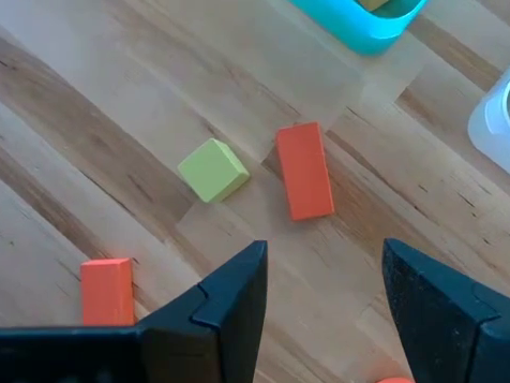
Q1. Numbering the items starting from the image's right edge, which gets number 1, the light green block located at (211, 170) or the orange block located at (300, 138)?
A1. the orange block

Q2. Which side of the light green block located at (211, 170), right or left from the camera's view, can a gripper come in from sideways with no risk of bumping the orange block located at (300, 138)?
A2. left

